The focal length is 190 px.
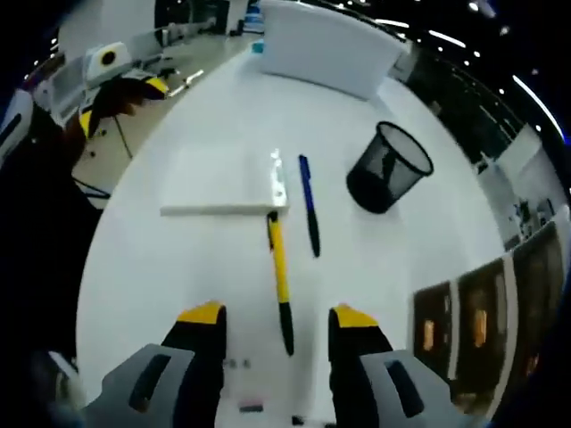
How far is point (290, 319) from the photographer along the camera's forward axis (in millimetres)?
154

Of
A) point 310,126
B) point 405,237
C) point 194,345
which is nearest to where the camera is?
point 194,345

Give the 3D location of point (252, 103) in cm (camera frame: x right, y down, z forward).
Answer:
(-5.3, -22.9, 31.8)

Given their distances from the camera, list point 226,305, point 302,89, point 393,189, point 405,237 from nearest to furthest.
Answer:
point 226,305, point 393,189, point 405,237, point 302,89

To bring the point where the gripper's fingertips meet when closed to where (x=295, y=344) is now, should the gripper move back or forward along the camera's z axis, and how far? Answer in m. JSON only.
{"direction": "forward", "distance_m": 0.019}

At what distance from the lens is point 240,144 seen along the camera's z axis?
0.254 metres

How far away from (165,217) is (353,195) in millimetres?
235

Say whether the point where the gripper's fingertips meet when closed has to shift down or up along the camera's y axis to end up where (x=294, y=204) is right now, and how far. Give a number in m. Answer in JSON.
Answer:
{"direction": "up", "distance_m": 0.074}

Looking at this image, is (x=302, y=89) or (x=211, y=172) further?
(x=302, y=89)

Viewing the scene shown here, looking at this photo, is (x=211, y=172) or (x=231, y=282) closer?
(x=231, y=282)

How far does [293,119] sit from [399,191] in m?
0.223

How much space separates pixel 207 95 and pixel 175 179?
0.256 meters

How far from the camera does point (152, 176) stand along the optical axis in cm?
20.3

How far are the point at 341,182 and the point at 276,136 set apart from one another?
12.2 cm

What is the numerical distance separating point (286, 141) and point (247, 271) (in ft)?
0.665

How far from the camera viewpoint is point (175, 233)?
177mm

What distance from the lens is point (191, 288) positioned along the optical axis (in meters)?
0.155

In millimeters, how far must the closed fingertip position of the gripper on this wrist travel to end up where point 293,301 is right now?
45

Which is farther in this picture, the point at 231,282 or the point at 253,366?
the point at 231,282

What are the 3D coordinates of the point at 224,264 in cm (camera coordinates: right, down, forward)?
(-5.3, 4.2, 17.3)

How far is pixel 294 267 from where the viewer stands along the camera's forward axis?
18.4 centimetres

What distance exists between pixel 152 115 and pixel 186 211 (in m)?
1.963

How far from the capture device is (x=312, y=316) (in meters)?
0.164

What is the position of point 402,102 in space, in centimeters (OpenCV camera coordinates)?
(58.5, -56.6, 62.5)

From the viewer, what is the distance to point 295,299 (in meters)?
0.169

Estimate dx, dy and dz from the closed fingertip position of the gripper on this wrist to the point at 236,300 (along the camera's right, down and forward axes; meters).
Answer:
(-0.051, 0.018, 0.031)

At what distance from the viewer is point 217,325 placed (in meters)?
0.082
